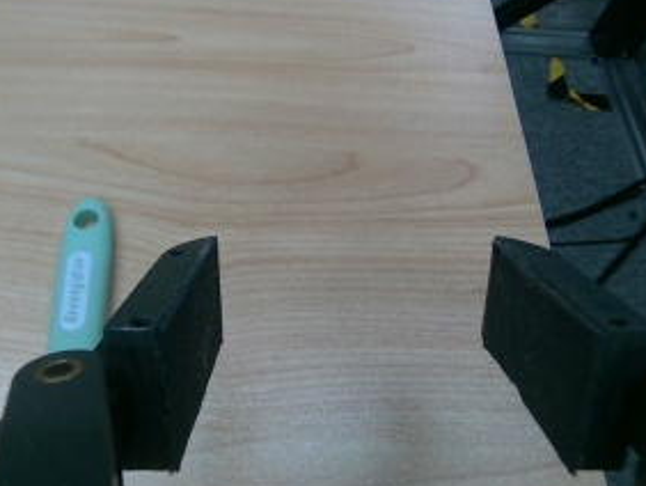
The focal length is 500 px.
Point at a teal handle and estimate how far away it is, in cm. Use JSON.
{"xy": [79, 306], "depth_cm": 13.7}
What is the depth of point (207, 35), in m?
0.206
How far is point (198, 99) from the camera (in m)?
0.188
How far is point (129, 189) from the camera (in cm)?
16.6
